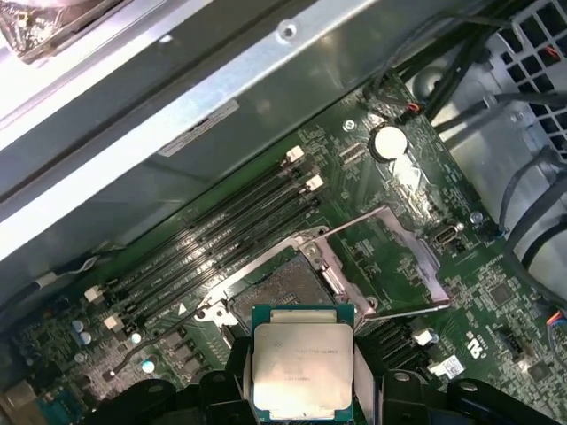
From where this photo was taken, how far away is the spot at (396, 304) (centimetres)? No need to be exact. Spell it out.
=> twenty-three centimetres
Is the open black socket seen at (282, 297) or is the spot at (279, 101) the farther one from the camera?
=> the open black socket seen at (282, 297)
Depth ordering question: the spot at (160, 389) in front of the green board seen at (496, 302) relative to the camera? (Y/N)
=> Y
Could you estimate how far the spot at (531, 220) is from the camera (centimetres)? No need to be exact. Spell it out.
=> eighteen centimetres
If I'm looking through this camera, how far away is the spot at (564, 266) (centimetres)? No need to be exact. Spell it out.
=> twenty-four centimetres
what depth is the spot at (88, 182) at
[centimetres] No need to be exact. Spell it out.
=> seven centimetres
